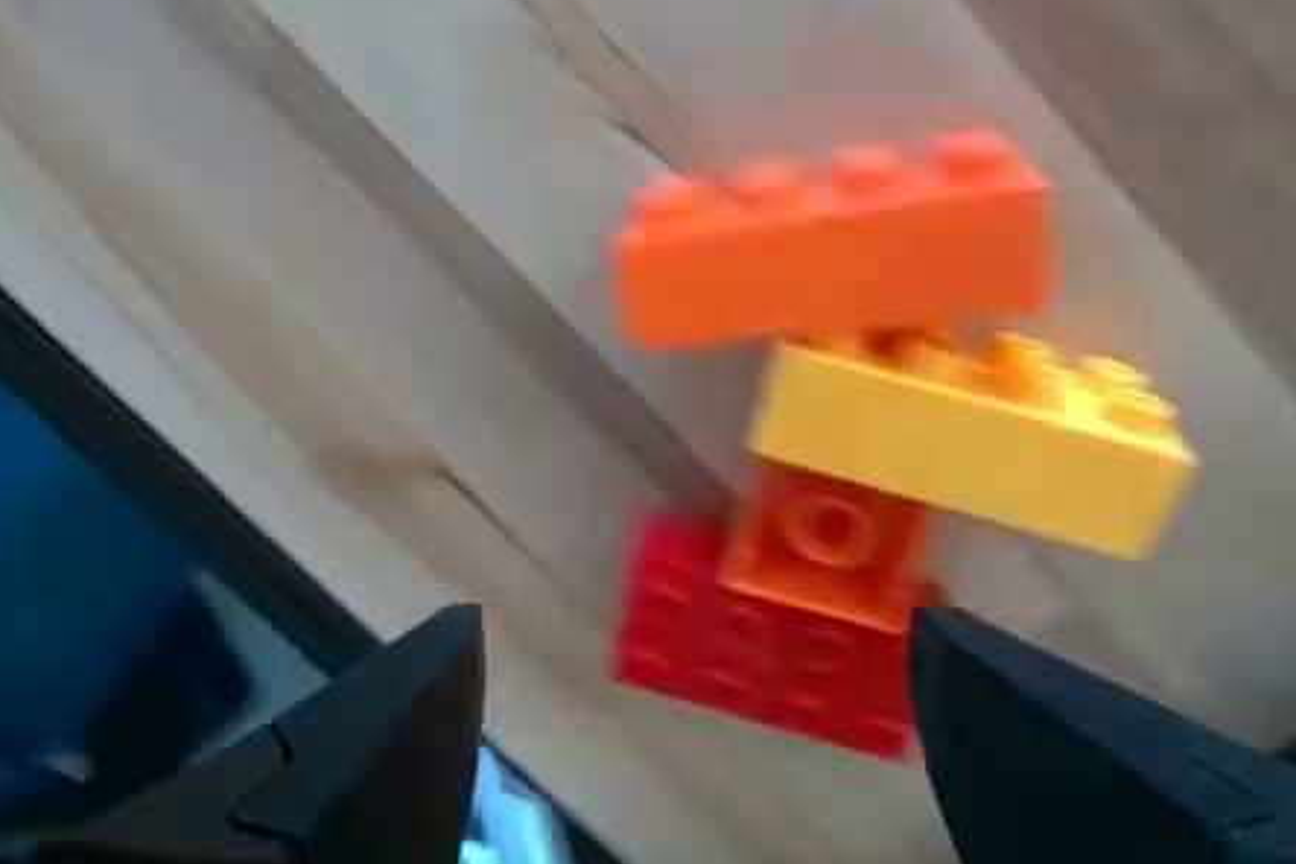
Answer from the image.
So how far is the orange block at x=900, y=243 from the red block at x=783, y=666? No need to be exact. Spell it out.
Eighty-four millimetres
